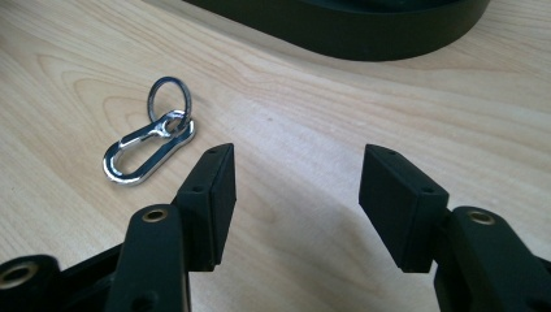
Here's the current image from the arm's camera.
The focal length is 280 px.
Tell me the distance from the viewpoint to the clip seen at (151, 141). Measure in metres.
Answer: About 0.148 m
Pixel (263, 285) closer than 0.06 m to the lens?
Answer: No
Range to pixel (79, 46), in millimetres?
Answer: About 192 mm
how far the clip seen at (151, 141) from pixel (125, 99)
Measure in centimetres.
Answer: About 3.7 cm
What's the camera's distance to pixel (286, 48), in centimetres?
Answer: About 17.0 cm
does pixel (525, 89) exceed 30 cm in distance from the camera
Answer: No
